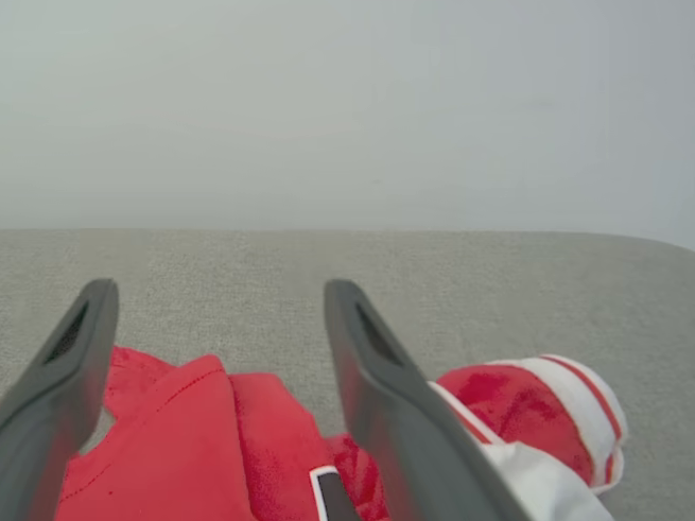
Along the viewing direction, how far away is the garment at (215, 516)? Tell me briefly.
That's 175 millimeters.
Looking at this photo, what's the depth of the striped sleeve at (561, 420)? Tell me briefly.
Maybe 226 millimeters.
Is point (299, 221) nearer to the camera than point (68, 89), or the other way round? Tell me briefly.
That would be point (68, 89).
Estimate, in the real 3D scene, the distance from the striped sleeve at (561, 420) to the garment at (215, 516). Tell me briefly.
That's roughly 139 millimeters.
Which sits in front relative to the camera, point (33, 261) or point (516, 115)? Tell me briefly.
Point (33, 261) is in front.
